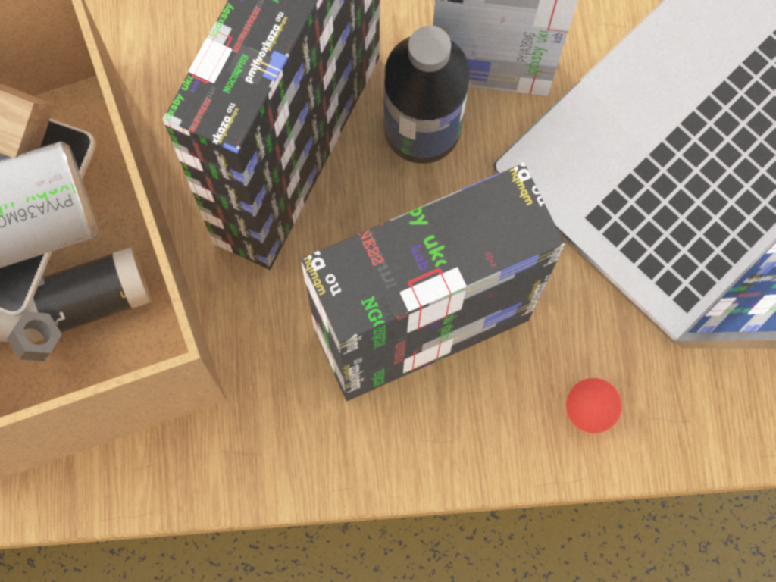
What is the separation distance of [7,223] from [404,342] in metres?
0.293

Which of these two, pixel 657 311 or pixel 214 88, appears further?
pixel 657 311

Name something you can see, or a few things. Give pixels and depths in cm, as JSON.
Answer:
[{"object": "box", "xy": [432, 280], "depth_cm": 89.4}]

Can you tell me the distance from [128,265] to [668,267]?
0.424 m

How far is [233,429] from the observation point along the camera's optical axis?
1094 mm

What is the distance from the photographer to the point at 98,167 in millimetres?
1142

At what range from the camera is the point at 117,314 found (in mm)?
1112

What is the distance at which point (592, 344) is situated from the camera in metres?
1.112

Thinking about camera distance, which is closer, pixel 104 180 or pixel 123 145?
pixel 123 145

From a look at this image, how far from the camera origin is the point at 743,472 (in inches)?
42.87

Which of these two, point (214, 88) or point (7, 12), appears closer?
point (214, 88)

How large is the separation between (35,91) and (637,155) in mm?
494

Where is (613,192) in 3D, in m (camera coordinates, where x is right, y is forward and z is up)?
(0.181, 1.130, 0.080)

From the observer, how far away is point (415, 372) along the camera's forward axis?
3.628 ft

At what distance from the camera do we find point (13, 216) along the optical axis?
992 millimetres

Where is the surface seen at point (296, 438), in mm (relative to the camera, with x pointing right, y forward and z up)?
(-71, 1092, -115)

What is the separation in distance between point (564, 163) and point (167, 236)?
1.067 feet

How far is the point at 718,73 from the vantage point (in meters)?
1.157
